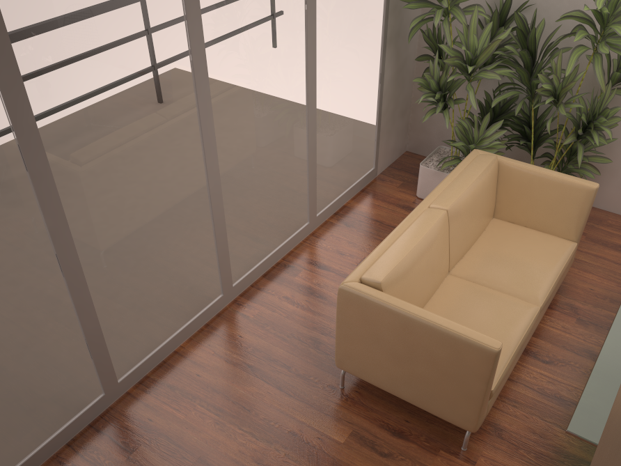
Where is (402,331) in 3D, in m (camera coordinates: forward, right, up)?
(3.04, 0.46, -0.49)

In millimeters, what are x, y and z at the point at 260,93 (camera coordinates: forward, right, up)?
(3750, -300, 826)

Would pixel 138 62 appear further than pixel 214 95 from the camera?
No

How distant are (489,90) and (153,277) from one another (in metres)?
3.29

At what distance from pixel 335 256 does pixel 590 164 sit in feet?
6.89

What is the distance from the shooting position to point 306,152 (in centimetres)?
442

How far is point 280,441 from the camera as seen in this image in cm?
329

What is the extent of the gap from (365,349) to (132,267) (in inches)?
52.1

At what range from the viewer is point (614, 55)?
4550 mm

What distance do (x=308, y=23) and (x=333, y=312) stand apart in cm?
185

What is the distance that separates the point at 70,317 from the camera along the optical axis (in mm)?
3035

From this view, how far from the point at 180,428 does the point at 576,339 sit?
8.32ft

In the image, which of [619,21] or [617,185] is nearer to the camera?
[619,21]

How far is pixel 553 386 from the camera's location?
359 centimetres

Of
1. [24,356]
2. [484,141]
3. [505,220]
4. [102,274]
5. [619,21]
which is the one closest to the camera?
[24,356]

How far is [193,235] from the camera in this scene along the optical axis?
3.65 meters

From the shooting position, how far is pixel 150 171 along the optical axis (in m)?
3.18

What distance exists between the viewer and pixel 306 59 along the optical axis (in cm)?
405

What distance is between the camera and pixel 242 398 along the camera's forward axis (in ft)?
11.6

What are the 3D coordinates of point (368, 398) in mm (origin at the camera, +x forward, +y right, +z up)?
(3524, 339, -968)

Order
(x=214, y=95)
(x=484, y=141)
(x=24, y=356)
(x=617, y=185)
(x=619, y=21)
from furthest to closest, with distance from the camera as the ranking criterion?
(x=617, y=185) → (x=484, y=141) → (x=619, y=21) → (x=214, y=95) → (x=24, y=356)

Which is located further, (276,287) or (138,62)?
(276,287)

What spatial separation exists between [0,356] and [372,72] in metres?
3.35
